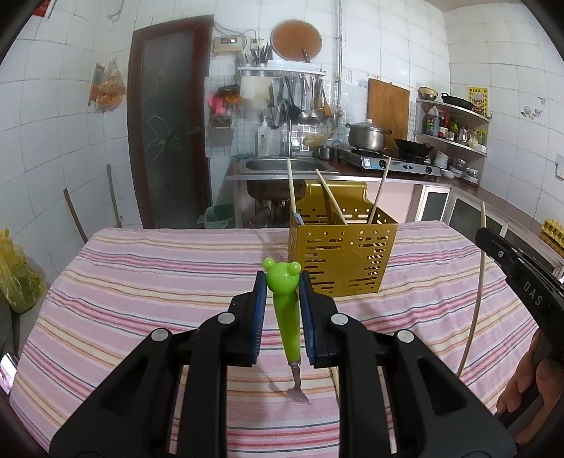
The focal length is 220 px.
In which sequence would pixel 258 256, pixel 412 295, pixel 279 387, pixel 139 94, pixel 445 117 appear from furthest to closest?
1. pixel 445 117
2. pixel 139 94
3. pixel 258 256
4. pixel 412 295
5. pixel 279 387

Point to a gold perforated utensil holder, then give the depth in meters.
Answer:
(338, 257), 0.291 meters

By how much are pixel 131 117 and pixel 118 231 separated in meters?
1.314

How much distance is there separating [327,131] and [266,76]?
0.591 meters

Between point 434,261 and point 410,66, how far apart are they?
190.2 centimetres

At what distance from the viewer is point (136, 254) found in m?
0.375

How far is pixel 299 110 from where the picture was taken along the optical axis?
126.4 cm

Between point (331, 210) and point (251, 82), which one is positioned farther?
point (251, 82)

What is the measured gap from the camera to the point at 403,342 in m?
0.057

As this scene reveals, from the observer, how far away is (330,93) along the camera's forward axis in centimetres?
134.0

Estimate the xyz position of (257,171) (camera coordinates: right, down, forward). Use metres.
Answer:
(-0.121, -0.266, 1.055)

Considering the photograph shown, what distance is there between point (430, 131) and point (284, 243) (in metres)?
1.810

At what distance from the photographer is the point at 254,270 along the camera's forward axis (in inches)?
14.72

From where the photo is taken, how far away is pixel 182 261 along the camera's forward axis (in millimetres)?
379

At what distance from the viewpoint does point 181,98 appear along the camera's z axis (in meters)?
1.224

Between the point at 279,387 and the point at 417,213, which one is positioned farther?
the point at 417,213

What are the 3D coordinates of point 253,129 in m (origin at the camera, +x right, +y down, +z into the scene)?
(-0.198, -0.657, 1.397)

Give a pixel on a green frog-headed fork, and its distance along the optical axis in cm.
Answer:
(287, 310), 11.3 cm

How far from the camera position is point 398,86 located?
1368mm
